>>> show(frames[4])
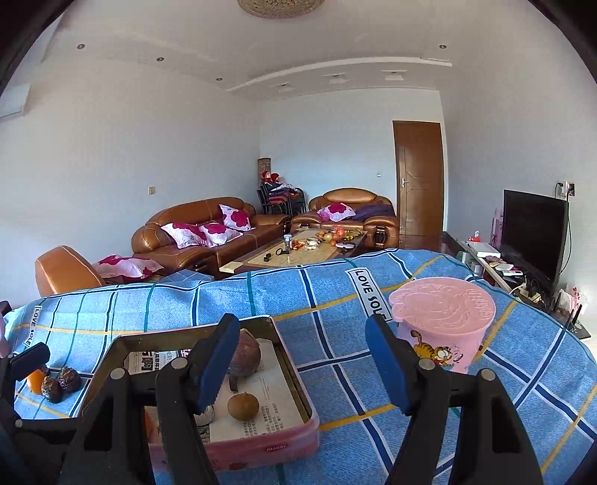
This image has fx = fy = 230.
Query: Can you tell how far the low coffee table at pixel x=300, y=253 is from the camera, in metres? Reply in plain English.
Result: The depth is 1.66 meters.
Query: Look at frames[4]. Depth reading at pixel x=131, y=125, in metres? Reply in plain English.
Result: Its depth is about 1.75 meters.
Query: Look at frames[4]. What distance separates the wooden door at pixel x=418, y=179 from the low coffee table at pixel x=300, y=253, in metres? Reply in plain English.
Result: Close to 3.13 meters.
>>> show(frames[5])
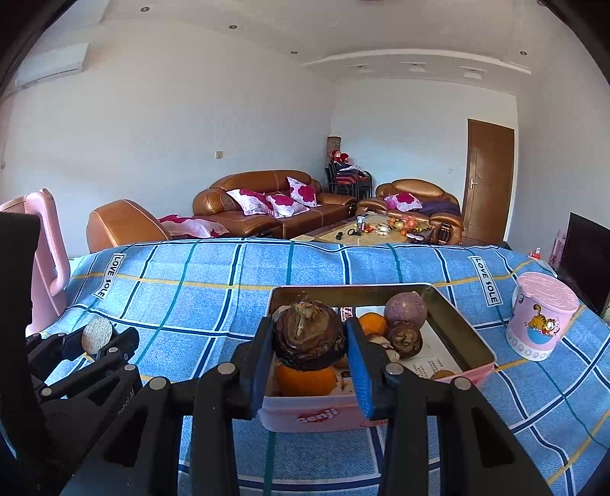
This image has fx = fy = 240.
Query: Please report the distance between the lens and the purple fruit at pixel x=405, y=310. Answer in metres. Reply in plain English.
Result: About 0.23 meters from the camera.
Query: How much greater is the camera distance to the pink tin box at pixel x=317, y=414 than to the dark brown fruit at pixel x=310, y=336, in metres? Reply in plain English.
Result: 0.03 meters behind.
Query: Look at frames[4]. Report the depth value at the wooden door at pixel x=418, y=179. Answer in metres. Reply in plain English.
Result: Somewhere near 3.55 meters.
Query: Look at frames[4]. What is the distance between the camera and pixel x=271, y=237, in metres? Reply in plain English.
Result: About 3.01 meters.
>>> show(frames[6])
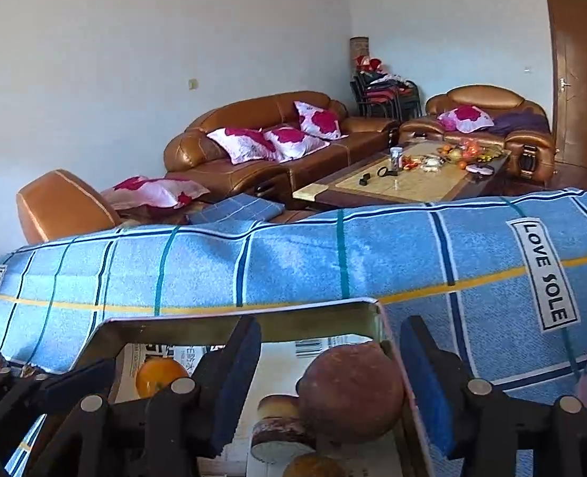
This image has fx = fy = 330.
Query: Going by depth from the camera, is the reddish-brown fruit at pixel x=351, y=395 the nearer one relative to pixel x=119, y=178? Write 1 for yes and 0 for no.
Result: 1
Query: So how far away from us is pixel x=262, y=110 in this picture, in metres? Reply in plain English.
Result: Approximately 2.71 meters.
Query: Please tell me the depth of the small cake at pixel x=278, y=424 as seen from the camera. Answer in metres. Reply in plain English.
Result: Approximately 0.13 meters.
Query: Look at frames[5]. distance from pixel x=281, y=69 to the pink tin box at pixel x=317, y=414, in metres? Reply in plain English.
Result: Around 3.98 meters.
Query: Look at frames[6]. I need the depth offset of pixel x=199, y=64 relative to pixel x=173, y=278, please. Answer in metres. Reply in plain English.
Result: Depth difference is 2.17 meters.
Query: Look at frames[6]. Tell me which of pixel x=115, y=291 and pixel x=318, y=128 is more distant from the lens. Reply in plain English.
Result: My answer is pixel x=318, y=128.
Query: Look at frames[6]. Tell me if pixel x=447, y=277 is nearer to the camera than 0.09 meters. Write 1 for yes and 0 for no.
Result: 0
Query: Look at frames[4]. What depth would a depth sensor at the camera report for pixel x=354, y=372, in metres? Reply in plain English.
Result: I'd estimate 0.21 meters.
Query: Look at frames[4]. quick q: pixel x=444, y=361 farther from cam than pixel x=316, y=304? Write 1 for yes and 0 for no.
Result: 0
